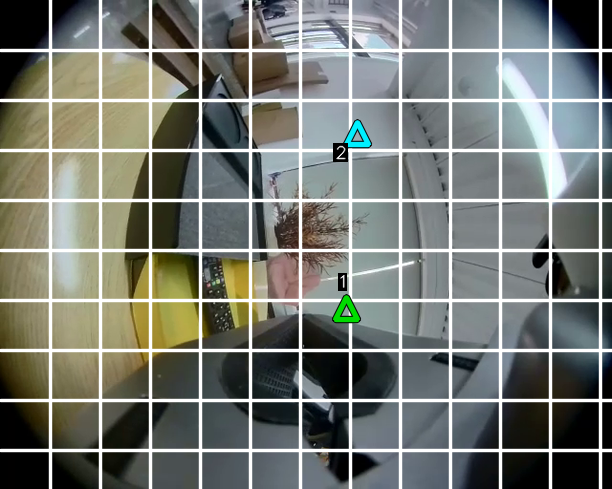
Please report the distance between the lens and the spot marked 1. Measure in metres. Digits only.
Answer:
2.12
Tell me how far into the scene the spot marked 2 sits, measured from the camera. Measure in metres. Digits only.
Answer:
1.71
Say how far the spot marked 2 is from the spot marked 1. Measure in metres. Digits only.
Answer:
2.67
